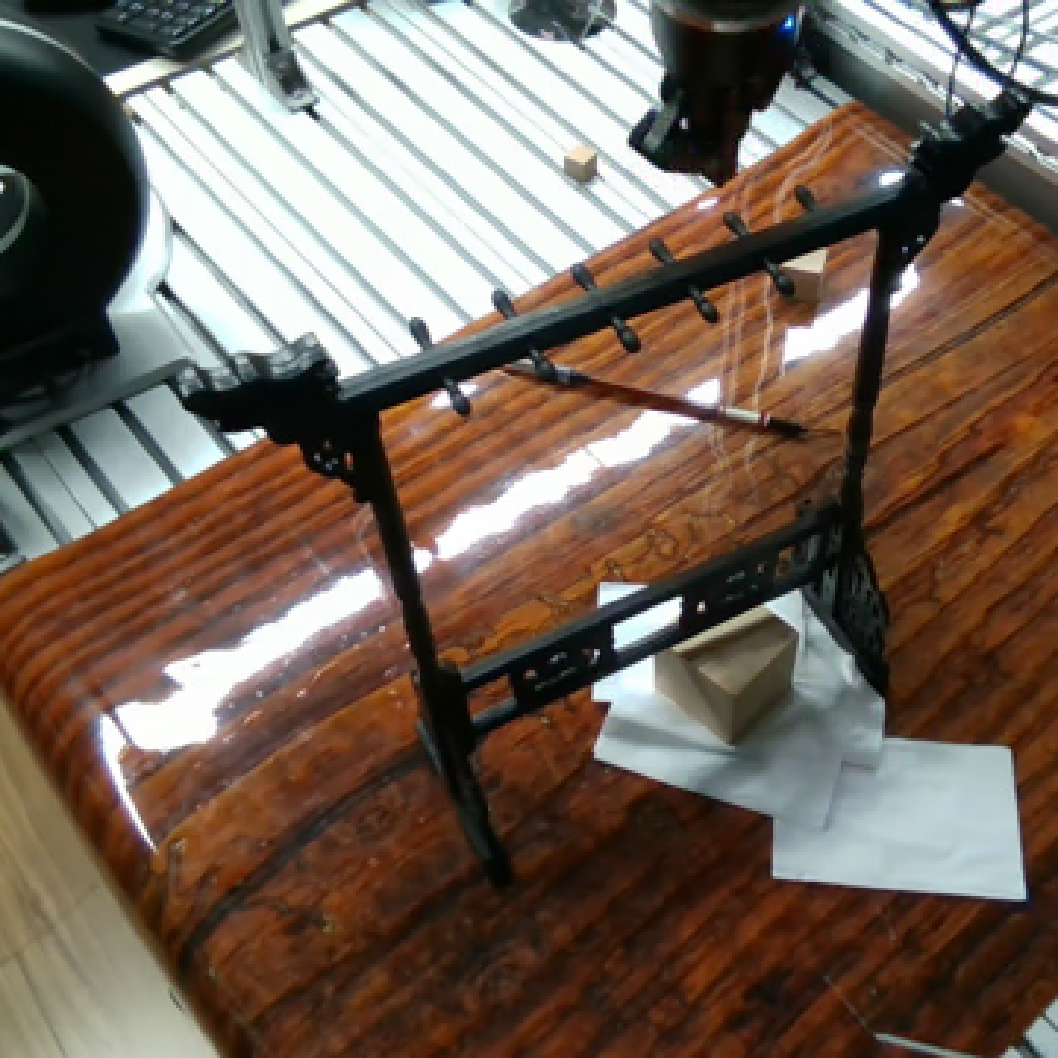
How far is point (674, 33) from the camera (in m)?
0.65
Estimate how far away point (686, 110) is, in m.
0.69
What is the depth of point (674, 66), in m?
0.67
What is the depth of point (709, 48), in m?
0.64
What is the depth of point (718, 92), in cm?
69.5
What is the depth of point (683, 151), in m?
0.71
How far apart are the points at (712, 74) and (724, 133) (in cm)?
6.6
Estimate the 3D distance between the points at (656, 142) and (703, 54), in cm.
6.0
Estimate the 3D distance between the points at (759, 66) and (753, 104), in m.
0.07
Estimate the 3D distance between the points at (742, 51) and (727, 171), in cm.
13.8
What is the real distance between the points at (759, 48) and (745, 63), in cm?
1.0
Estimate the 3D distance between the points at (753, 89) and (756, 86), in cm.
0.2
